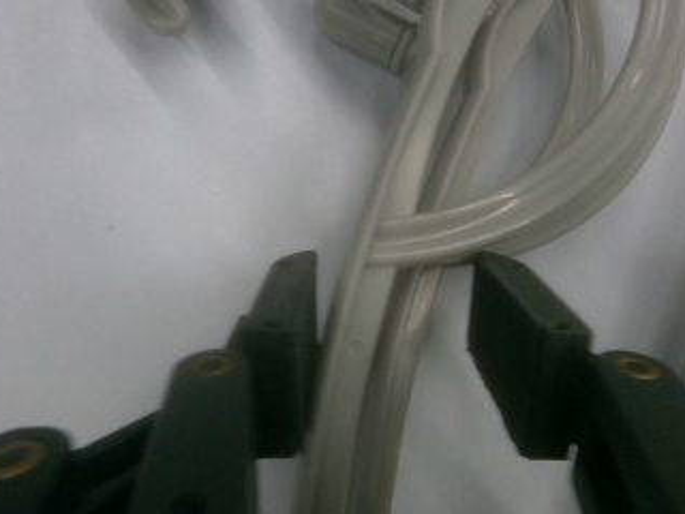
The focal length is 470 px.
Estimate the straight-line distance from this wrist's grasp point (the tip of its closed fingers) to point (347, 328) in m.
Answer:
0.02

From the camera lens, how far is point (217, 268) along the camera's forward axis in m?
0.12

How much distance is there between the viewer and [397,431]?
116 millimetres

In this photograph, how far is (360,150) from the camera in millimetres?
133

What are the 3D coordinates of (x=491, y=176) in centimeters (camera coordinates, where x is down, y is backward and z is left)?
(-2.3, -13.5, -4.4)

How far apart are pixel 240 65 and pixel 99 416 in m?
0.10

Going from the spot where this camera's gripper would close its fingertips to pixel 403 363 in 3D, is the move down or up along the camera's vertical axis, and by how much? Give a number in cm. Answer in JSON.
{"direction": "down", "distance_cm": 2.1}

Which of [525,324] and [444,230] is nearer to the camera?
[525,324]

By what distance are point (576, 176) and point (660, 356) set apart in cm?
6.5

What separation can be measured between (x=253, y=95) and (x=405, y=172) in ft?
0.16

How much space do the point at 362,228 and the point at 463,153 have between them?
0.103 ft

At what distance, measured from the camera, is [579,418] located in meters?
0.07

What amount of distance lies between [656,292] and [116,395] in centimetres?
15.3

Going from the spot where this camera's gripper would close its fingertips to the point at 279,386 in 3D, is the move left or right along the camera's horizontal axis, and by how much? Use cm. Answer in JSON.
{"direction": "left", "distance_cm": 2.1}

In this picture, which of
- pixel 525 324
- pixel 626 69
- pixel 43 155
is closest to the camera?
pixel 525 324

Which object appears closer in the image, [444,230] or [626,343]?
[444,230]

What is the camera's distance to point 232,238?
0.13m

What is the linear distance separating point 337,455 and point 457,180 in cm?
6.9

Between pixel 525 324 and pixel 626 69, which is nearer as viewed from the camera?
pixel 525 324

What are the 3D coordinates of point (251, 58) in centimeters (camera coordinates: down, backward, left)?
(-5.7, -13.3, 2.6)

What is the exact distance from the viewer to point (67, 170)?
12.5cm

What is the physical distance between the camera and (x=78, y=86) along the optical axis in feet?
0.42

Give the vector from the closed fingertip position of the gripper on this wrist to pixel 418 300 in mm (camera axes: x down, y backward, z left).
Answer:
(5, -6, -8)

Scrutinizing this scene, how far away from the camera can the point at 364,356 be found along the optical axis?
0.09 meters

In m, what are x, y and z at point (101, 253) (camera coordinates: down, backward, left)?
(-0.001, -0.123, 0.063)

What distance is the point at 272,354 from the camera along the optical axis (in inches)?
2.79

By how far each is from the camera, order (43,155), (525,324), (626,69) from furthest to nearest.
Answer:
(43,155)
(626,69)
(525,324)
